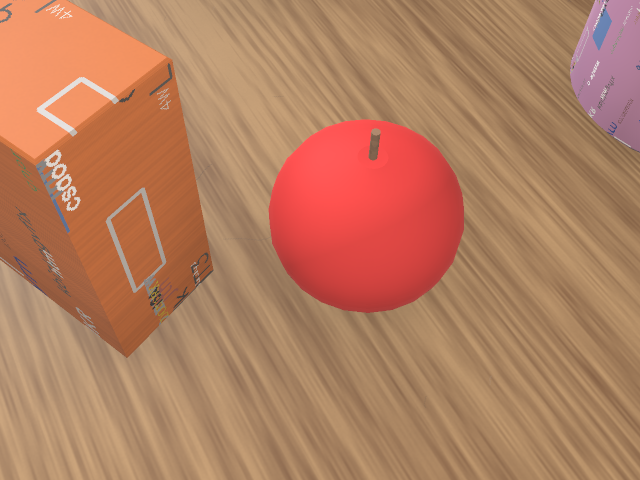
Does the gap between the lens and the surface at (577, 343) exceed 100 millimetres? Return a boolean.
true
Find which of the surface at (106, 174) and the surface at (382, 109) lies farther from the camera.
the surface at (382, 109)
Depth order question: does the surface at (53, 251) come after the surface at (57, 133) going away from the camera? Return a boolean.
true
